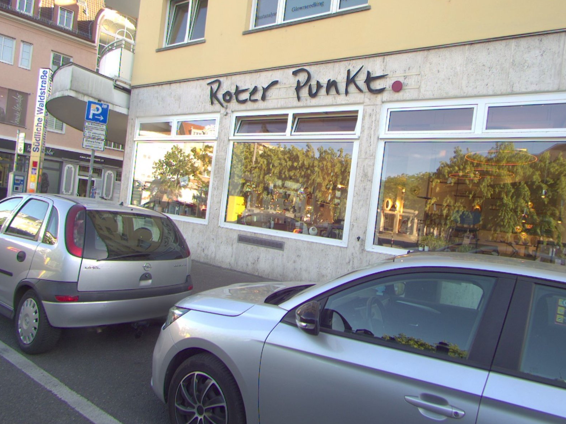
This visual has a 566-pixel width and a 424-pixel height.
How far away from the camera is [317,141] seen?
23.2ft

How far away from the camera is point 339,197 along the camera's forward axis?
27.5 meters

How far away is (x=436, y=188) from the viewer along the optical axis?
18684 millimetres

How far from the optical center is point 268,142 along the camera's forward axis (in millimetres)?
7727

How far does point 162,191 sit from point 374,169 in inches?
255

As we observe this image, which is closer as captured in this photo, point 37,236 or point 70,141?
point 37,236

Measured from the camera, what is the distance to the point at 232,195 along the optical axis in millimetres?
8568

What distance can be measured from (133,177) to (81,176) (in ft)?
62.3

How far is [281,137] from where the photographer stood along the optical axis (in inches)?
296

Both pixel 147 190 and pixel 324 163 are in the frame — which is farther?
pixel 324 163

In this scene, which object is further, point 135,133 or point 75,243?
point 135,133

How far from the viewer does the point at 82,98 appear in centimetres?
966

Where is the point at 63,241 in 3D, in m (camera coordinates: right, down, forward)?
(-1.96, 0.26, 3.28)

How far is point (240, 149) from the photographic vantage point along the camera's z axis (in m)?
8.63

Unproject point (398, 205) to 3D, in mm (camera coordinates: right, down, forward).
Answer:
(6652, -366, 20029)

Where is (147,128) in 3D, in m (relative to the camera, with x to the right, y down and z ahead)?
(-3.94, -2.33, 10.66)

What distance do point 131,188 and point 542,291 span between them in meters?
10.4

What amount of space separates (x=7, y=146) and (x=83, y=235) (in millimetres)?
25165

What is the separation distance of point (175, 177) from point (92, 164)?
17388 mm

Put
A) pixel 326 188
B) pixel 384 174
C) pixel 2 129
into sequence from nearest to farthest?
pixel 384 174 → pixel 326 188 → pixel 2 129

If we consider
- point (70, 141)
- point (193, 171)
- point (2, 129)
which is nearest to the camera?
point (193, 171)

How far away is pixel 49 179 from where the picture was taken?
24.6 meters

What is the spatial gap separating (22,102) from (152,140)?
19.3m
